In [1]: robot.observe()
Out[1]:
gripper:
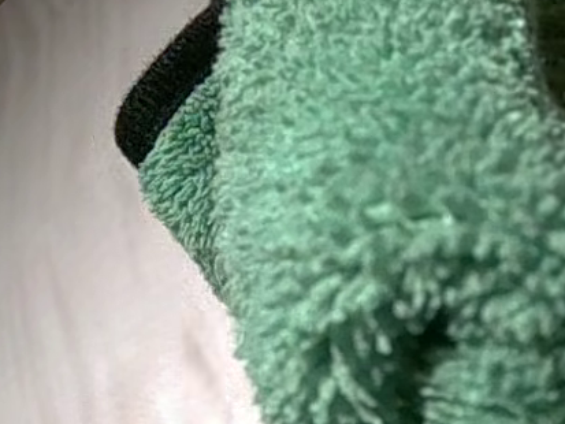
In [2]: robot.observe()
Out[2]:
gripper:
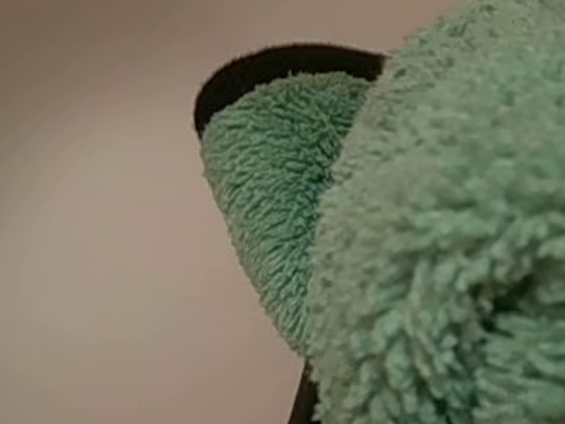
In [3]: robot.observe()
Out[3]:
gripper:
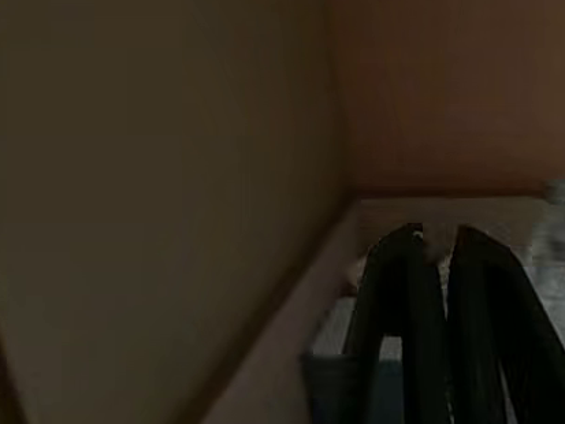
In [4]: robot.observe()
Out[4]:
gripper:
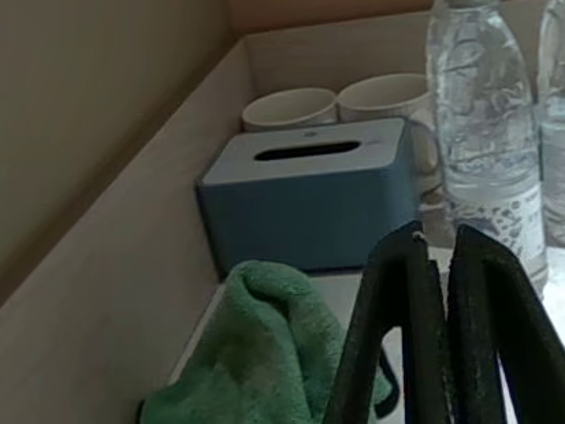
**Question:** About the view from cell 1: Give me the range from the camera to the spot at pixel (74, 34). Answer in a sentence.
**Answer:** I'd say 0.417 m.

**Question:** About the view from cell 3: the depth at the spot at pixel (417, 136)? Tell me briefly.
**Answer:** Somewhere near 0.899 m.

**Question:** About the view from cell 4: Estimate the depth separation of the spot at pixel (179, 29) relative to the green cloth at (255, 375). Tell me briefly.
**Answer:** 0.225 m behind.

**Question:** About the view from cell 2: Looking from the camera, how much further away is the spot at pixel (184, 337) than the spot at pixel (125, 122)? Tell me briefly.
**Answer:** Close to 0.038 m.

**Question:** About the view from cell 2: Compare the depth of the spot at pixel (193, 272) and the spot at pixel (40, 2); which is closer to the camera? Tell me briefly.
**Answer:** Should be the spot at pixel (40, 2).

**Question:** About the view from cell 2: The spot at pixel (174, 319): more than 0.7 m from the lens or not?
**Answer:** no

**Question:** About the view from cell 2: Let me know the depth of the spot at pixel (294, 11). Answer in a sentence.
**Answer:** I'd estimate 0.252 m.

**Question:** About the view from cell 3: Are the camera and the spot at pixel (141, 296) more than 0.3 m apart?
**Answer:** yes

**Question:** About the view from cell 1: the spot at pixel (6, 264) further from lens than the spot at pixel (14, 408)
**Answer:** yes

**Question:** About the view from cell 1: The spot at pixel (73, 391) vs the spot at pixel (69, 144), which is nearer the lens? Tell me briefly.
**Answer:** Going with the spot at pixel (73, 391).

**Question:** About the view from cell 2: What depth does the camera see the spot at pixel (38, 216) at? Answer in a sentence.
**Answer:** I'd say 0.227 m.

